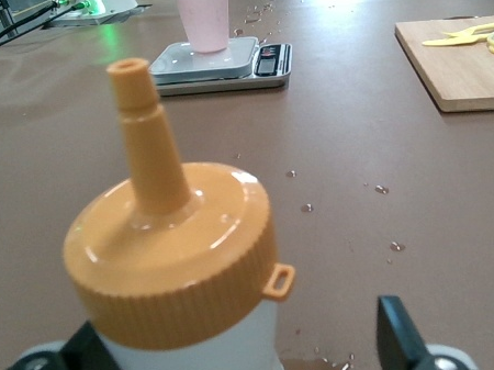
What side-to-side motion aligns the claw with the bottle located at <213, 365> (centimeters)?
Left by 0.8cm
